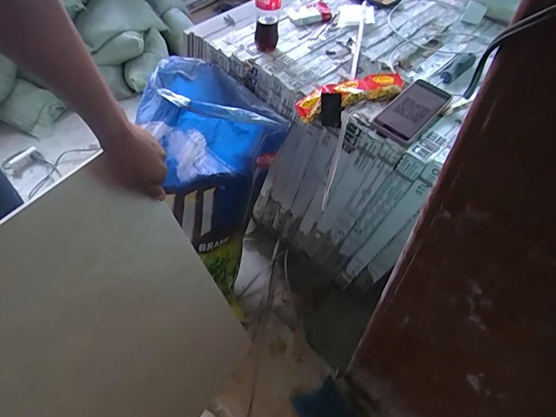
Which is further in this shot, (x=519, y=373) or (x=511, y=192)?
(x=519, y=373)

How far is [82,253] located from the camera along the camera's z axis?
50.3 cm

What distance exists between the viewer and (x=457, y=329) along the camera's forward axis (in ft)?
1.532

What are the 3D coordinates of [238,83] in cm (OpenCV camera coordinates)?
(-9.0, -28.8, 84.7)

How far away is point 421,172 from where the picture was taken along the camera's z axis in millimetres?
615

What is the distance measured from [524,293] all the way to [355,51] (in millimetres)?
612

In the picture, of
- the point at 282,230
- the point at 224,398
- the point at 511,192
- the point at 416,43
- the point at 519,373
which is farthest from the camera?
the point at 282,230

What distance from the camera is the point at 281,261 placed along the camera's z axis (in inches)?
45.61

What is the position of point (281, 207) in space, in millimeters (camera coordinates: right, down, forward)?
(9, -2, 1032)

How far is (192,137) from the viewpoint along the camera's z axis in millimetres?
740

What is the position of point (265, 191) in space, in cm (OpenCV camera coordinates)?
(-3.7, -4.9, 105.2)

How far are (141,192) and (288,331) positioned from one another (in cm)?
63.7

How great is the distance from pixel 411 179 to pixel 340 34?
0.430m

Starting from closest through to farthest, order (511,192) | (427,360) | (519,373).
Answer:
(511,192)
(519,373)
(427,360)

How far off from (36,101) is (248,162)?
4.035 feet

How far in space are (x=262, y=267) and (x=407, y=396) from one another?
550mm

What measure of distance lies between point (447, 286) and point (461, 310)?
1.44 inches

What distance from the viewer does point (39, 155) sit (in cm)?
143.5

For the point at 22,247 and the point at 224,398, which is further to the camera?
the point at 224,398

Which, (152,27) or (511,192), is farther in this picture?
(152,27)

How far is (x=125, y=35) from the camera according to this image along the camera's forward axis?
1.592 meters

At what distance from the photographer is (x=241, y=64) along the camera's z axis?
2.664ft

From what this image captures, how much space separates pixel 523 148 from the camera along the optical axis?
0.290 meters
